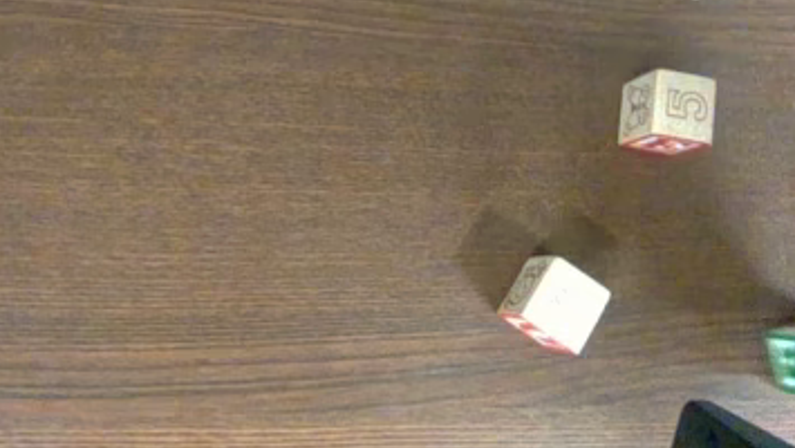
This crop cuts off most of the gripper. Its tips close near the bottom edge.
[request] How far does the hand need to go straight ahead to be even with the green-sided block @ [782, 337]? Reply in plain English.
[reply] Estimated 212 mm.
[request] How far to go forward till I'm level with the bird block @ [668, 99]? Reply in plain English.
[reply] Looks like 238 mm.
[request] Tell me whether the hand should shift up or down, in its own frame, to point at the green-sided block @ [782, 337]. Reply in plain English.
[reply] Shift down.
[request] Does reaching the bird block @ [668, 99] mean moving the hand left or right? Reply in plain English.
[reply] For the bird block @ [668, 99], it's right.
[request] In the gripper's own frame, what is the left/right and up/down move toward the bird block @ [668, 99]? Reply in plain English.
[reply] Move the gripper 156 mm right and 34 mm down.
